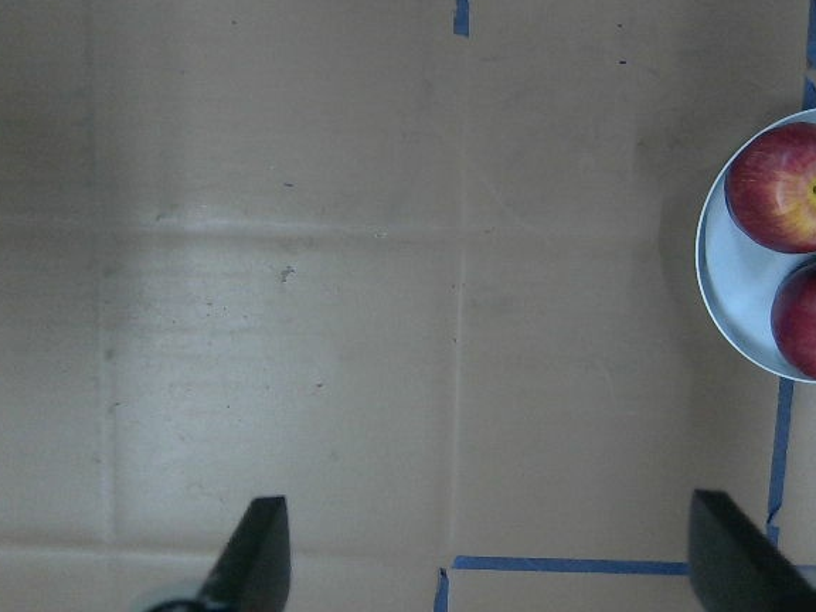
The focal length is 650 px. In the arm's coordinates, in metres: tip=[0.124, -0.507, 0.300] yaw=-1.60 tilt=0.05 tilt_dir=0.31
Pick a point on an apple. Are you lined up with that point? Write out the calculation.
Apple: at (799, 183)
Going straight down, the gripper lands at: (463, 335)
Error right in the image: about 0.194 m
Error up in the image: about 0.097 m
Image right, in the arm's axes = (cos(yaw), sin(yaw)) = (cos(-1.60), sin(-1.60)) = (-0.029, -1.000)
Image up, in the arm's axes = (-sin(yaw), cos(yaw)) = (1.000, -0.029)
Move = error right * image right + error up * image up = 0.194 * (-0.029, -1.000) + 0.097 * (1.000, -0.029) = (0.091, -0.197) m
Target = tip + move = (0.124, -0.507) + (0.091, -0.197) = (0.215, -0.704) m
Length of the move = sqrt(0.091^2 + (-0.197)^2) = 0.217 m
Lined up (within 0.02 m)? 0.217 >= 0.02, so no
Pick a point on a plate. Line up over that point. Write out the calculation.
Plate: at (740, 272)
Going straight down, the gripper lands at: (463, 335)
Error right in the image: about 0.189 m
Error up in the image: about 0.042 m
Image right, in the arm's axes = (cos(yaw), sin(yaw)) = (cos(-1.60), sin(-1.60)) = (-0.029, -1.000)
Image up, in the arm's axes = (-sin(yaw), cos(yaw)) = (1.000, -0.029)
Move = error right * image right + error up * image up = 0.189 * (-0.029, -1.000) + 0.042 * (1.000, -0.029) = (0.037, -0.190) m
Target = tip + move = (0.124, -0.507) + (0.037, -0.190) = (0.161, -0.697) m
Length of the move = sqrt(0.037^2 + (-0.190)^2) = 0.194 m
Lined up to begin with (within 0.02 m)? 0.194 >= 0.02, so no
